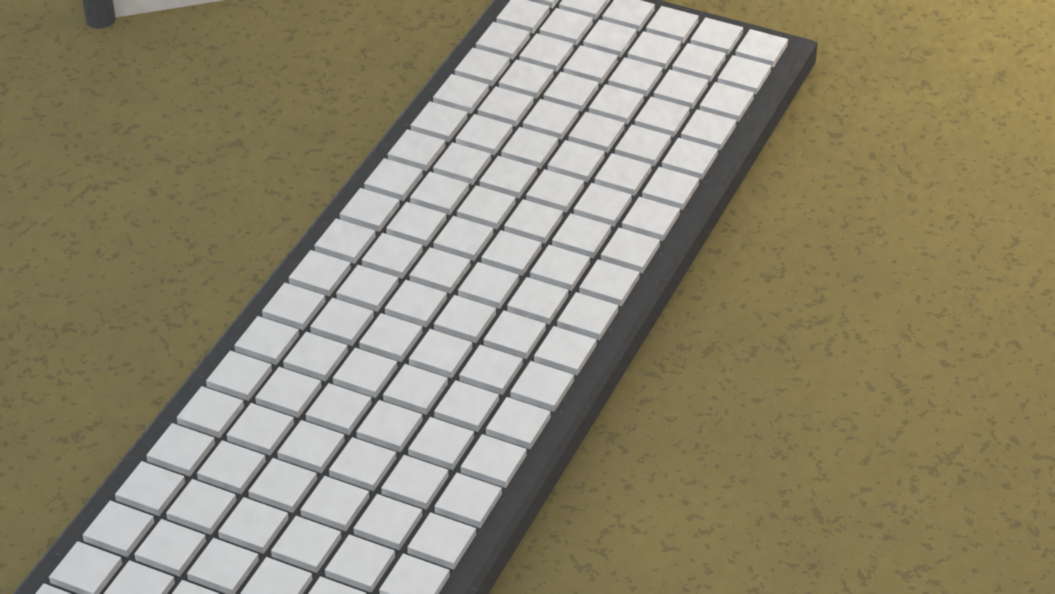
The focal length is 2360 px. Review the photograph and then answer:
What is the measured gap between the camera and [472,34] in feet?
3.086

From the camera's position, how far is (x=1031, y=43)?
0.959 m

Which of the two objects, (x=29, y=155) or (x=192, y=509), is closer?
(x=192, y=509)

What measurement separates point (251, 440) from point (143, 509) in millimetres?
43

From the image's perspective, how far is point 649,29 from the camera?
93.9 cm

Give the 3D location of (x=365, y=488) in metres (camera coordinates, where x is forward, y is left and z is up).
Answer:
(0.758, 0.052, -0.061)

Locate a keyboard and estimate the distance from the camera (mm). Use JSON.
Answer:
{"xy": [446, 316], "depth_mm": 814}

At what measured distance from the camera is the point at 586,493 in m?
0.776

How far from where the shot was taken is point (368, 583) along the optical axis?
0.725 meters

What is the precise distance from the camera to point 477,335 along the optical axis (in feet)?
2.650

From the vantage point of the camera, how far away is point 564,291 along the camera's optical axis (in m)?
0.824

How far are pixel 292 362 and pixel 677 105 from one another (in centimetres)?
19.7

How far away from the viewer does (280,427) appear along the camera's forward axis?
0.775 metres

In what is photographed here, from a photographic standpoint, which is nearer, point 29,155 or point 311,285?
point 311,285

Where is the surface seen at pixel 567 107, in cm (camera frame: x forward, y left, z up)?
(90.1, -1.5, 7.2)

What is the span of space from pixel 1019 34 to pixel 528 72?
207mm

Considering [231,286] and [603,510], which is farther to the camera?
[231,286]

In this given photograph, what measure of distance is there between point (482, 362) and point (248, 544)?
0.355 feet
